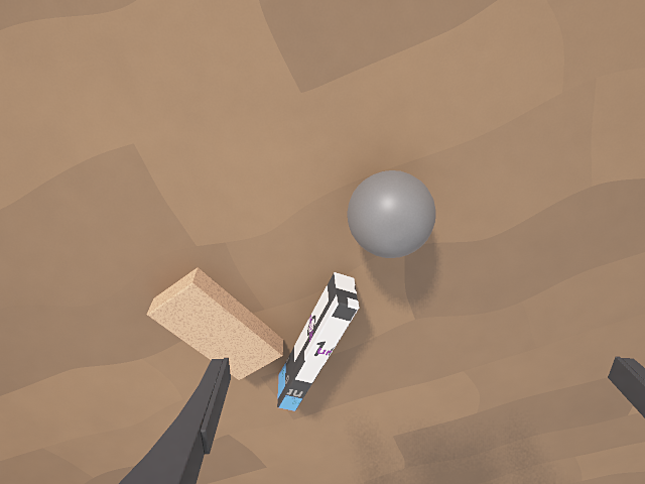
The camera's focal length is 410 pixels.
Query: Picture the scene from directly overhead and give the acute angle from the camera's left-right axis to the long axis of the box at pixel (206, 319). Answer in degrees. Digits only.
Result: 53
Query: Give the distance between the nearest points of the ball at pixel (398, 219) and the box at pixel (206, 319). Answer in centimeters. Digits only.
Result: 8
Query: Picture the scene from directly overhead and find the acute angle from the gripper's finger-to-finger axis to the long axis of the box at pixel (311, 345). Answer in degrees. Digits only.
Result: 67
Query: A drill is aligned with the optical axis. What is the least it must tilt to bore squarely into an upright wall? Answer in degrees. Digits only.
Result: 56
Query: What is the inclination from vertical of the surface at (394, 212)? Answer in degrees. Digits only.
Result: 56
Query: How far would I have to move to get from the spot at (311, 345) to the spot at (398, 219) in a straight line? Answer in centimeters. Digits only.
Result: 10
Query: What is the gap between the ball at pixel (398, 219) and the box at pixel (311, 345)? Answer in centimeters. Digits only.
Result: 3
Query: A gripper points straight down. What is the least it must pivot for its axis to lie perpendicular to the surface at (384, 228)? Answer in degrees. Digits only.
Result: 23
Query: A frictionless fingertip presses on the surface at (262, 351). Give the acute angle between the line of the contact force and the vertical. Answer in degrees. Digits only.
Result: 0
